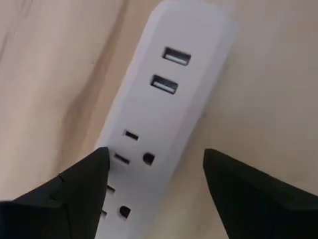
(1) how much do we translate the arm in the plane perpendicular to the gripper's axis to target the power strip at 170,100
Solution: 0.2 in right and 1.2 in up
